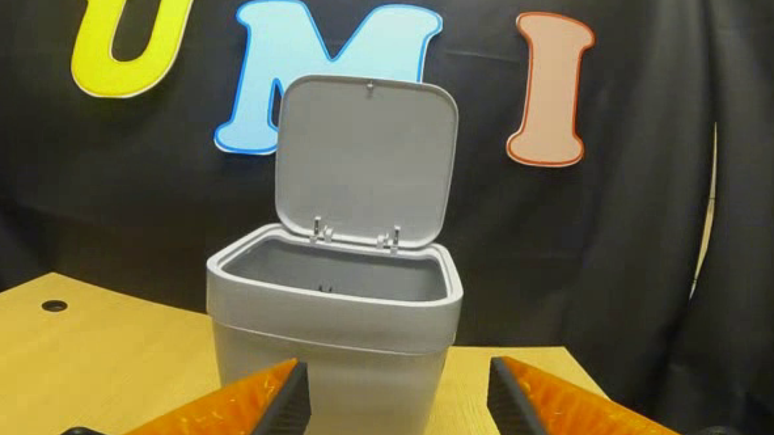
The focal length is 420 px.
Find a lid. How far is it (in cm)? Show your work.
Location: (368, 130)
Endpoints: (277, 153), (450, 168)
Size in the image = √((450 − 277)² + (168 − 153)²) = 174 px
True size ≈ 19.0 cm
Distance from the camera = focal length × true size ÷ size in the image = 420 × 19.0 ÷ 174 = 45.9 cm
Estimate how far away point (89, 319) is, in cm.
56.9
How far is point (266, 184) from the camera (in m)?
0.651
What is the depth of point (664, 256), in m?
0.662
